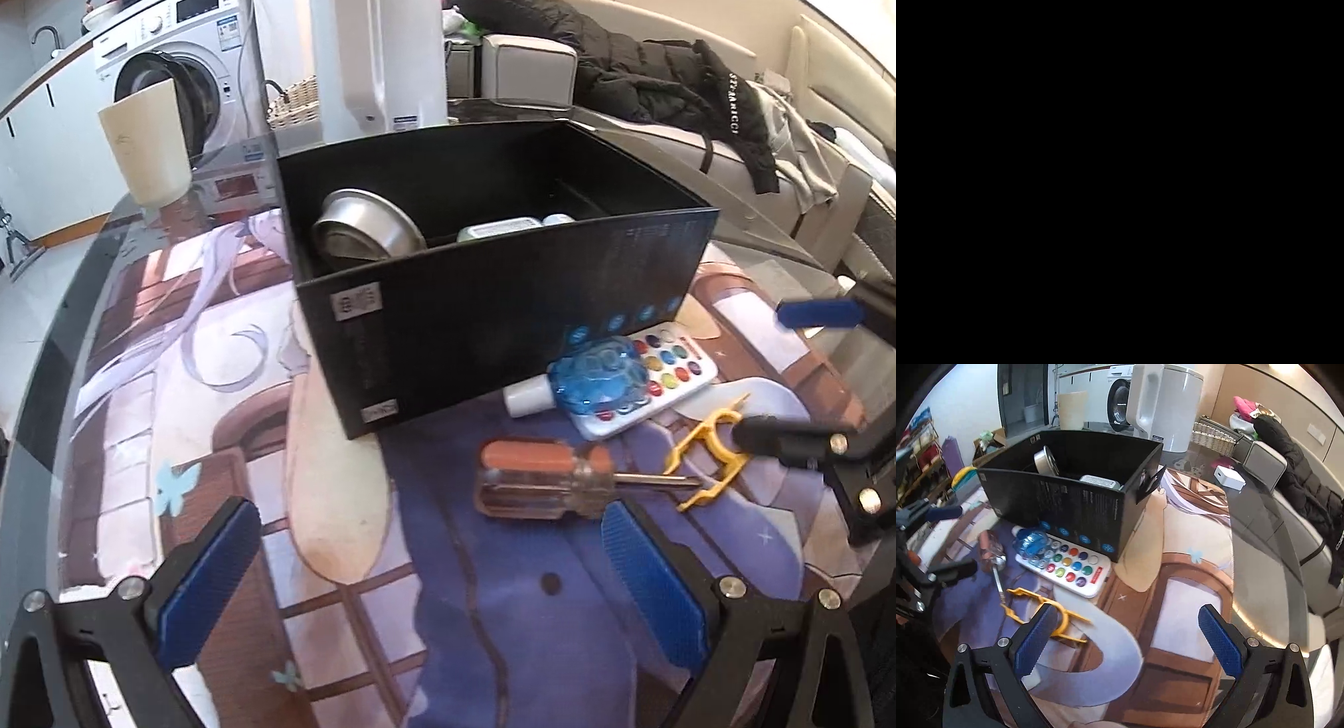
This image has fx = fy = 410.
> Tell me the distance from the viewpoint to the black box at (503, 312). Roughly is fine.
5 in
> How much distance separates the camera from the spot at (420, 452)? Roughly is fine.
6 in
> The black jacket at (636, 72) from the steel bowl at (365, 232), distance? Roughly is fine.
46 in
> what is distance of the yellow plastic clip at (727, 482) to the camera
Roughly is fine.
5 in
> The cream cup at (146, 146) vs the spot at (692, 239), which is nearer the lens?
The spot at (692, 239)
> How far is the orange-handled screwdriver at (541, 482) from where the picture was taken? Roughly is fine.
5 in
> Estimate how far from the lens the steel bowl at (365, 232) is. Roughly is fine.
6 in
